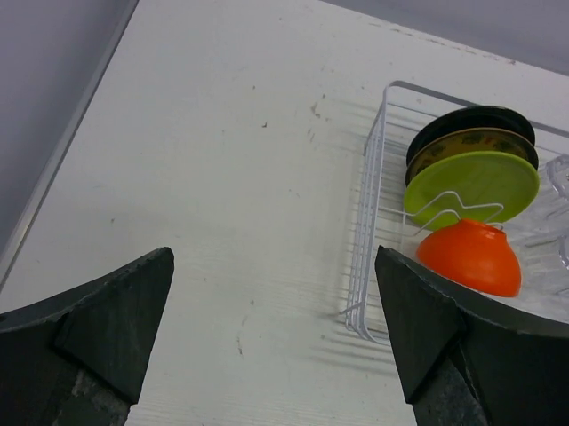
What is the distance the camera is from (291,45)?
55.0cm

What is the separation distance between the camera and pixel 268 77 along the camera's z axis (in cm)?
52.0

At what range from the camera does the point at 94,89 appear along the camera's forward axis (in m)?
0.459

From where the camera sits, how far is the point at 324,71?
0.544 meters

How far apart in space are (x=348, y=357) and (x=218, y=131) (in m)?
0.332

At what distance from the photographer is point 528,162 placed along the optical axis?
0.366 metres

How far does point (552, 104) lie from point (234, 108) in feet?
1.871

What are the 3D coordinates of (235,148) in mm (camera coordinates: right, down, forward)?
(-74, -91, 469)

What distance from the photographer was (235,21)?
1.788ft

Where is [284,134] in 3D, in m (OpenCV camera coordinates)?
(-0.009, -0.115, 0.491)

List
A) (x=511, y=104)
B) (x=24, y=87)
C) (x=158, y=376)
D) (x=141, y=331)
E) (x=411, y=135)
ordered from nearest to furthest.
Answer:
(x=141, y=331)
(x=158, y=376)
(x=24, y=87)
(x=411, y=135)
(x=511, y=104)

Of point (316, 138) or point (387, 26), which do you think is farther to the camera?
point (387, 26)

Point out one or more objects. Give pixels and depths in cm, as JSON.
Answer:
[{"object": "bowl", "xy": [472, 256], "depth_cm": 34.6}, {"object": "green plate", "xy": [475, 182], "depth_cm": 38.2}]

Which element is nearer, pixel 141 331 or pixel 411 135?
pixel 141 331

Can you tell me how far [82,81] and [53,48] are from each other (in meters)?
0.047

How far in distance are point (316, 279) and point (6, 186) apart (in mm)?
379

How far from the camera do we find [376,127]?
50.8cm

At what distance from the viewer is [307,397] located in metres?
0.379
